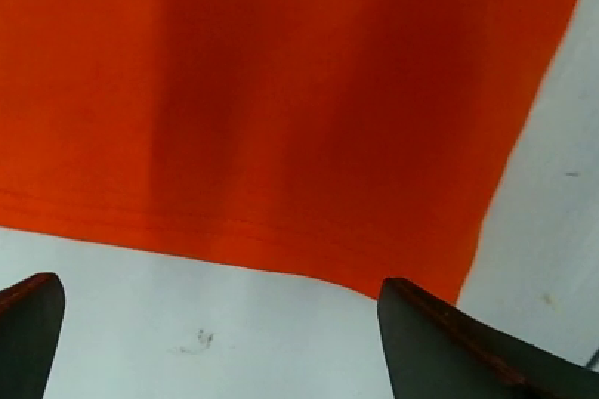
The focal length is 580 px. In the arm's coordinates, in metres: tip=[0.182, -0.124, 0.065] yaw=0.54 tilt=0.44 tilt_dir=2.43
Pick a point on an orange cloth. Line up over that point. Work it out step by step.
Orange cloth: at (268, 64)
Where the gripper would land: (247, 204)
Gap right in the picture: about 0.006 m
Gap up in the picture: about 0.047 m
Picture right, in the arm's axes = (cos(yaw), sin(yaw)) = (cos(0.54), sin(0.54)) = (0.858, 0.514)
Picture up, in the arm's axes = (-sin(yaw), cos(yaw)) = (-0.514, 0.858)
Move = gap right * picture right + gap up * picture up = 0.006 * (0.858, 0.514) + 0.047 * (-0.514, 0.858) = (-0.019, 0.043) m
Target = tip + move = (0.182, -0.124) + (-0.019, 0.043) = (0.163, -0.081) m
Length of the move = sqrt((-0.019)^2 + 0.043^2) = 0.047 m
Lined up before the move (within 0.02 m)? 0.047 >= 0.02, so no
